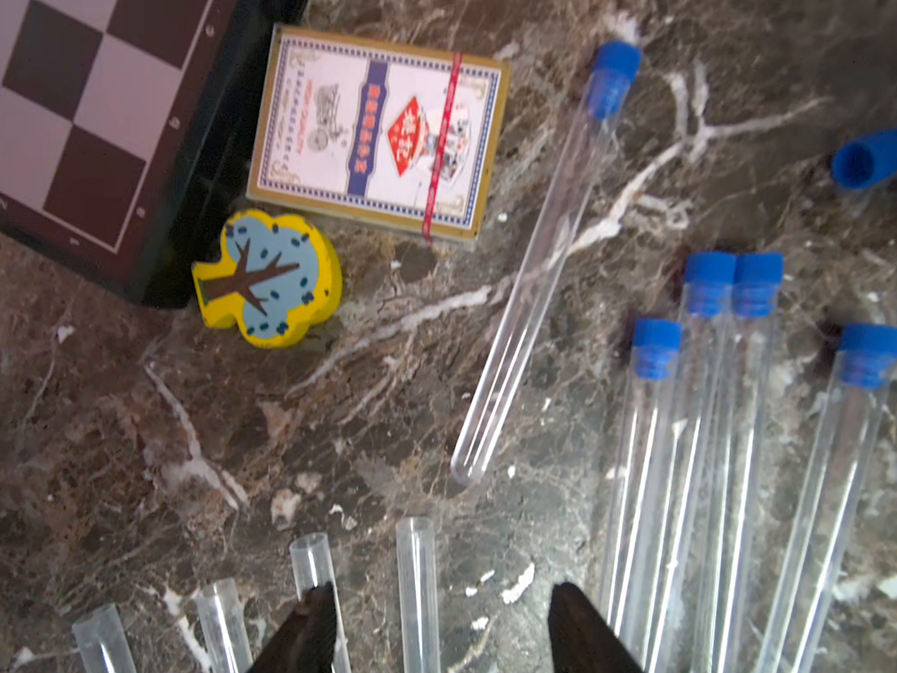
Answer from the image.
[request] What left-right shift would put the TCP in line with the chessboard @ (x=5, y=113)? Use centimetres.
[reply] 15.9 cm left
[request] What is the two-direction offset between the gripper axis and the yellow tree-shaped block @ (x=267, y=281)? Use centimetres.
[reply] 6.5 cm left; 4.0 cm up
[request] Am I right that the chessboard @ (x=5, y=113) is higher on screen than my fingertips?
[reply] yes
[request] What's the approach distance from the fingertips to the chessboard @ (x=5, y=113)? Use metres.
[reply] 0.116 m
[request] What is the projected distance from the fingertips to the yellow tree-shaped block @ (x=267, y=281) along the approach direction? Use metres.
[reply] 0.097 m
